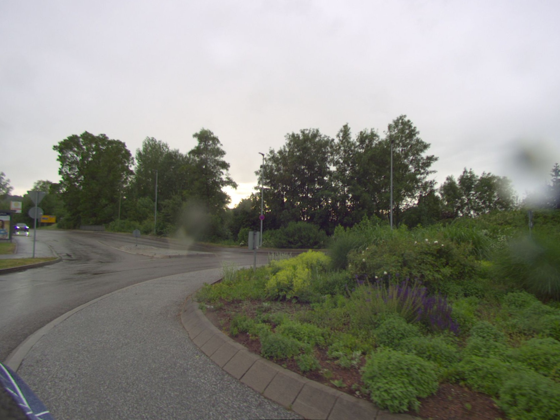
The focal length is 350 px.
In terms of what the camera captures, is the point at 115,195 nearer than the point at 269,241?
No

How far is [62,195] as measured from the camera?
237 ft

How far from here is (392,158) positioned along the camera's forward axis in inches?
1268

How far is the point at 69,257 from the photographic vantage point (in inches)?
895

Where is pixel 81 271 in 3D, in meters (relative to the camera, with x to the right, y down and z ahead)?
(-7.96, 2.39, 14.28)

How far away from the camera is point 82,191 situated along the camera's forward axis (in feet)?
253

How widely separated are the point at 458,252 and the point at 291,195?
2616cm

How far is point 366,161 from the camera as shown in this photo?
3013 centimetres

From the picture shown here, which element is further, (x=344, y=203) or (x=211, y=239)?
(x=211, y=239)

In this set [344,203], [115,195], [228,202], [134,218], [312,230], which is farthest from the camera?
[115,195]

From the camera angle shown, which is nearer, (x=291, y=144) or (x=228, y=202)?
(x=291, y=144)

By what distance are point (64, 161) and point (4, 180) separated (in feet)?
94.1

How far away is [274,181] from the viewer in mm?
34330

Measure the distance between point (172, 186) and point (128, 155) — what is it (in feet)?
40.3

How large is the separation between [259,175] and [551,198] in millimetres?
29188

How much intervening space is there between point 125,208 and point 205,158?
35.8 m

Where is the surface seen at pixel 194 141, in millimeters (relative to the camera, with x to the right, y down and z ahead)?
(-8947, -6994, 36819)

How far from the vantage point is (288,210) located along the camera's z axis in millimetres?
31417

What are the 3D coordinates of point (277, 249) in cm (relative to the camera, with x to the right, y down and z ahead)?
(-22, 316, 2920)

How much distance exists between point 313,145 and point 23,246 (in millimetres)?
25238

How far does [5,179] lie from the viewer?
42612 millimetres

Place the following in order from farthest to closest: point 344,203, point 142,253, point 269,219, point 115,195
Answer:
point 115,195
point 269,219
point 344,203
point 142,253

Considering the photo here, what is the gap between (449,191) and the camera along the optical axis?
40754mm
